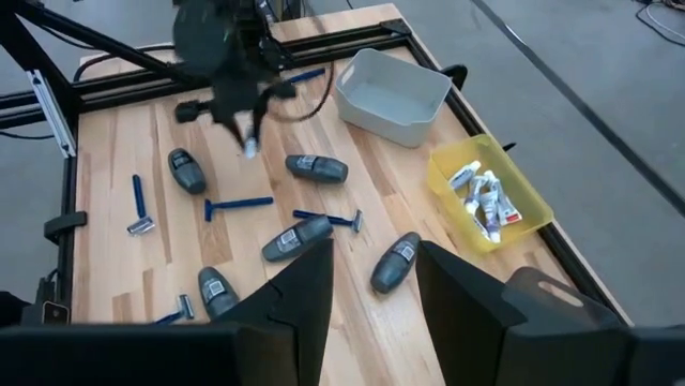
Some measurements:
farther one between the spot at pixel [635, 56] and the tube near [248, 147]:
The spot at pixel [635, 56].
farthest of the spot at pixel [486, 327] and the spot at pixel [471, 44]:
The spot at pixel [471, 44].
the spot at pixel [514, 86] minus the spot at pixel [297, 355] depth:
2.0 m.
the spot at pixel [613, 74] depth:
2.2 m.
